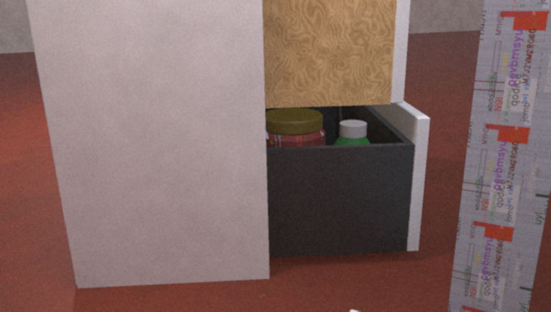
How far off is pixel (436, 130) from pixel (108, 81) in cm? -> around 76.9 centimeters
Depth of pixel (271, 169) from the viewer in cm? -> around 47.3 centimeters
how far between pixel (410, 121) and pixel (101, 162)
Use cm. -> around 30.8 centimeters
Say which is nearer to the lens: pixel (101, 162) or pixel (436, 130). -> pixel (101, 162)
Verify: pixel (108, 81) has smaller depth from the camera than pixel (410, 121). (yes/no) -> yes
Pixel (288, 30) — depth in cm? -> around 43.1 centimeters
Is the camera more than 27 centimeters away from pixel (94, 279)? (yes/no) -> yes
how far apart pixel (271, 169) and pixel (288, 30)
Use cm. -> around 13.5 centimeters
